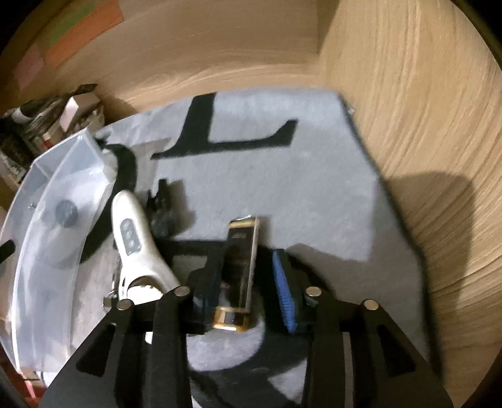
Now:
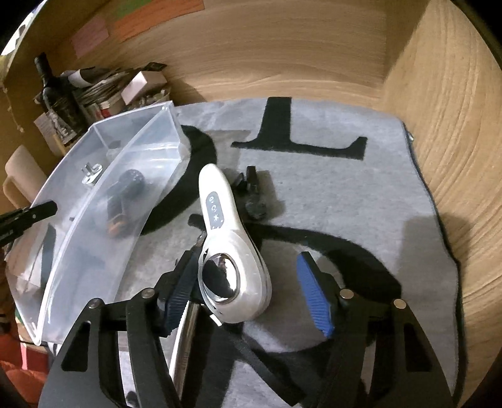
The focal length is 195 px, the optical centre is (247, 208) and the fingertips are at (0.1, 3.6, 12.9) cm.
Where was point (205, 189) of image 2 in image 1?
[119, 216]
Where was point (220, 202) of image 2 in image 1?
[135, 227]
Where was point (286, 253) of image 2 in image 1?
[195, 267]
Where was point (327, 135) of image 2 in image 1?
[250, 126]
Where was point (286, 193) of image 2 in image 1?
[198, 202]
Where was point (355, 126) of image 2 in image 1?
[283, 109]
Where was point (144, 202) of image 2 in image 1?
[80, 230]
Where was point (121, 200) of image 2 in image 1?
[60, 232]
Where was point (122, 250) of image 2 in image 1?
[68, 280]
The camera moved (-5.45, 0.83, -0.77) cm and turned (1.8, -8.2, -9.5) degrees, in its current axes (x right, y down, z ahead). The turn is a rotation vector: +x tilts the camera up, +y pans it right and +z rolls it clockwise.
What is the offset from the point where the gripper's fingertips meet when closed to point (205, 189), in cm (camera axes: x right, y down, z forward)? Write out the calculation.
Same point in image 1: (119, 216)
Lens distortion: too large to triangulate
Depth ≈ 16.4 cm
Right of the camera = (x - centre x) * depth / focal length = (205 - 247) * 16.4 / 195 = -3.5 cm
Down from the camera = (y - centre y) * depth / focal length = (189 - 208) * 16.4 / 195 = -1.6 cm
Offset = (right, down, depth) - fingertips = (-3.5, -1.6, 16.4) - (0.1, 3.6, 12.9) = (-3.6, -5.2, 3.5) cm
Between the fingers? no
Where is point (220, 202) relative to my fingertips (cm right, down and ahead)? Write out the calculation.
Same point in image 1: (135, 227)
Lens distortion: too large to triangulate
Depth ≈ 14.7 cm
Right of the camera = (x - centre x) * depth / focal length = (220 - 247) * 14.7 / 195 = -2.0 cm
Down from the camera = (y - centre y) * depth / focal length = (202 - 208) * 14.7 / 195 = -0.5 cm
Offset = (right, down, depth) - fingertips = (-2.0, -0.5, 14.7) - (0.1, 3.6, 12.9) = (-2.1, -4.1, 1.8) cm
Between the fingers? no
